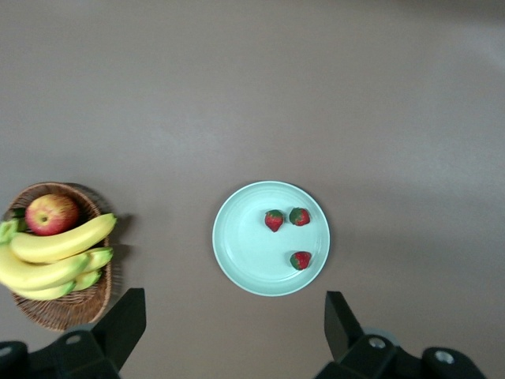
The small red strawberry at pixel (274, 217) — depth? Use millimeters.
508
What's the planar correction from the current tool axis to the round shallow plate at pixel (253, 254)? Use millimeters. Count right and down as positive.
(+7, +80)
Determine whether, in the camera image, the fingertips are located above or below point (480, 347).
Above
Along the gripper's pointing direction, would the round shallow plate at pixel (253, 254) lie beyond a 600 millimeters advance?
No
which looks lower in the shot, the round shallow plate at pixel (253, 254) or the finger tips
The finger tips
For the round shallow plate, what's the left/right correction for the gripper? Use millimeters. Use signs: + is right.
+7
